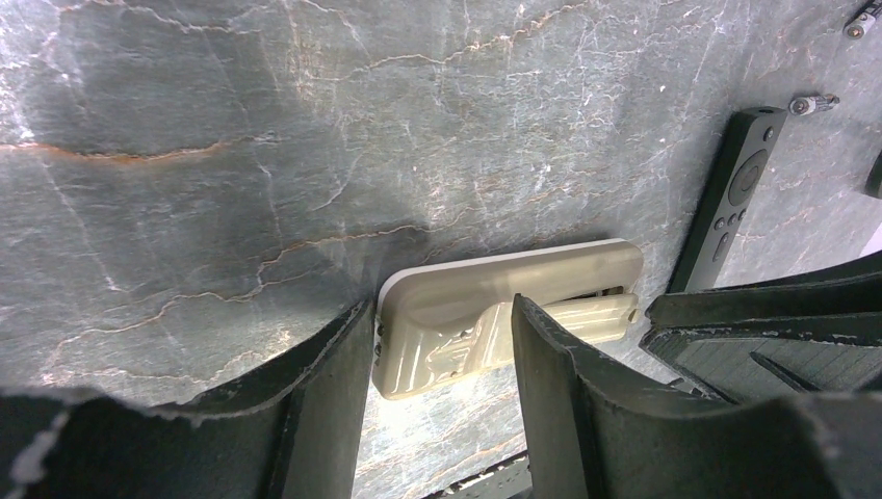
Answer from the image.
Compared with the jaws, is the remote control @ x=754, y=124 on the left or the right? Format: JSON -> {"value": "right"}
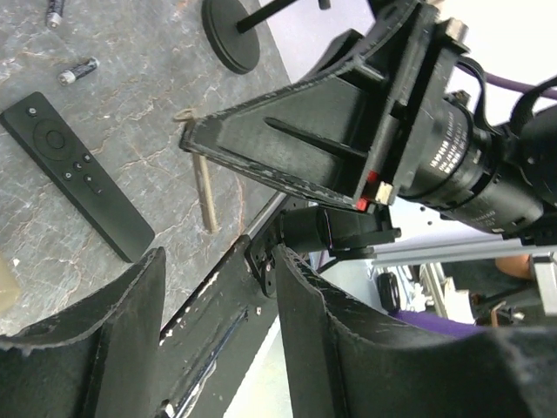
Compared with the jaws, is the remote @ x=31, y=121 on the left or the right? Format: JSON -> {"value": "left"}
